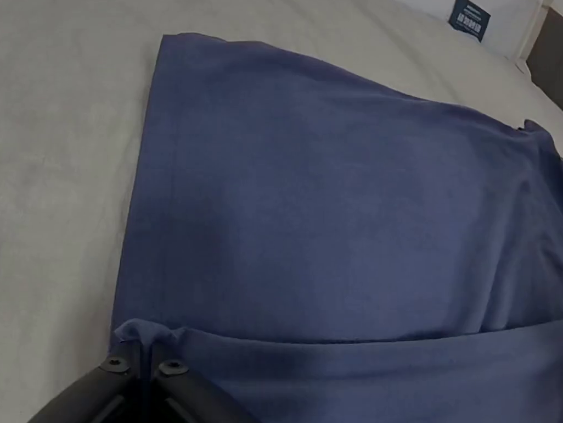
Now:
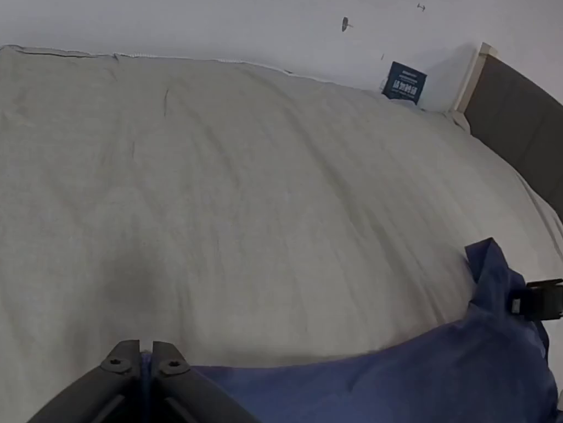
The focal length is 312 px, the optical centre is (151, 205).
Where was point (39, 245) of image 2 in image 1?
[125, 32]
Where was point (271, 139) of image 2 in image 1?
[344, 10]
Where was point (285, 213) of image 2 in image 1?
[364, 49]
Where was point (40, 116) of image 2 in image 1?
out of view
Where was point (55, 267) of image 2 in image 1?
[142, 44]
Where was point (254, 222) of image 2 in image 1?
[337, 46]
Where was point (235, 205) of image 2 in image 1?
[316, 33]
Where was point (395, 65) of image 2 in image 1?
out of view
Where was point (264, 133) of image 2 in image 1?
[337, 6]
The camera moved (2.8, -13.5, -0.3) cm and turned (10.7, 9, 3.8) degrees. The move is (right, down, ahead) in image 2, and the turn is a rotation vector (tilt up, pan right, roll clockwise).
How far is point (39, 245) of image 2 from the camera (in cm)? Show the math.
Same point in image 1: (125, 32)
Lens distortion: too large to triangulate
Depth by eye ≈ 26.6 cm
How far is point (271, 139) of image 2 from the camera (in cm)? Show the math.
Same point in image 1: (344, 10)
Lens distortion: too large to triangulate
Depth by eye ≈ 44.3 cm
